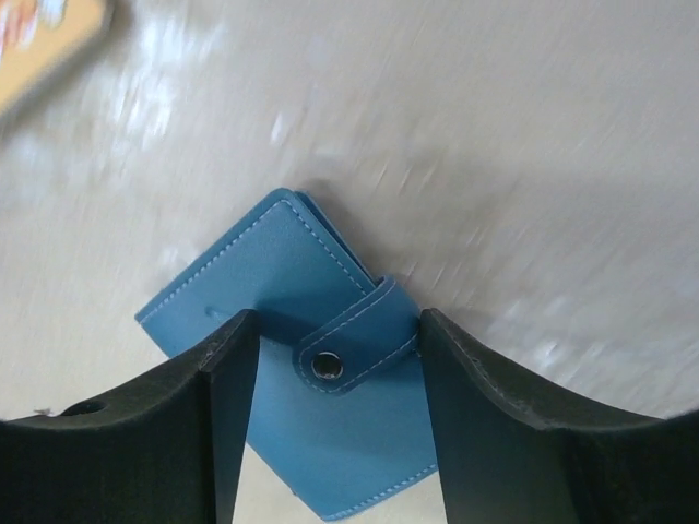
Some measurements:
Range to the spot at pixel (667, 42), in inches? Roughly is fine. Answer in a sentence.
The distance between the lens and the spot at pixel (667, 42) is 5 inches.
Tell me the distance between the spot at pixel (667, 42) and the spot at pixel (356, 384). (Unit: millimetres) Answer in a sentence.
A string stretched from the spot at pixel (667, 42) to the spot at pixel (356, 384) would measure 128 millimetres.
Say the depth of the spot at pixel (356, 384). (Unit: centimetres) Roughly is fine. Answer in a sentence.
The spot at pixel (356, 384) lies at roughly 15 centimetres from the camera.
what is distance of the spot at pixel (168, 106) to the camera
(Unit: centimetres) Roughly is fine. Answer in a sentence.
Measured from the camera, the spot at pixel (168, 106) is 15 centimetres away.
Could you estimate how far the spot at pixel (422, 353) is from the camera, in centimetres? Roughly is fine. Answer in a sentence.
The spot at pixel (422, 353) is at a depth of 14 centimetres.
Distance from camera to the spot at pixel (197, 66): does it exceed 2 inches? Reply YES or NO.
YES
